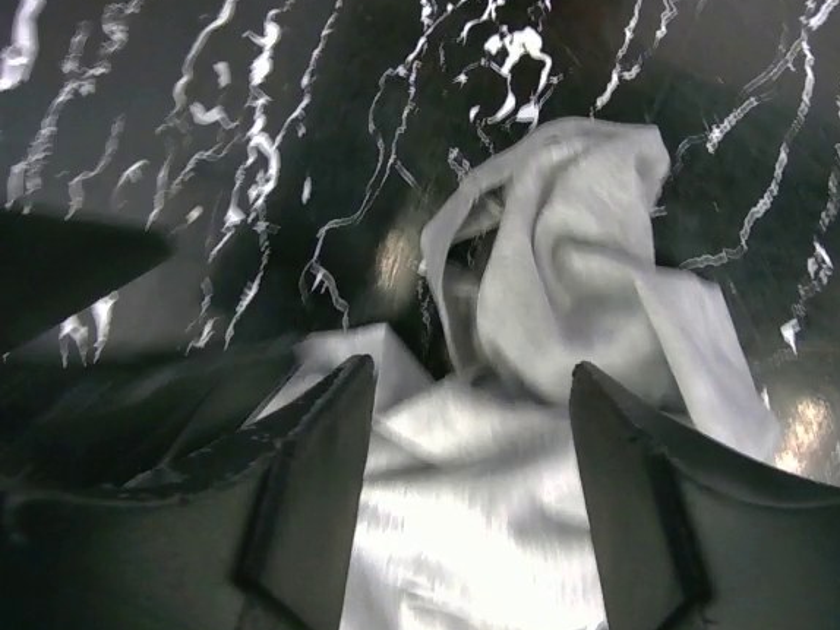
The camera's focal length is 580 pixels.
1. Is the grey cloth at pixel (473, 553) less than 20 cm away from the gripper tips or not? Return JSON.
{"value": true}
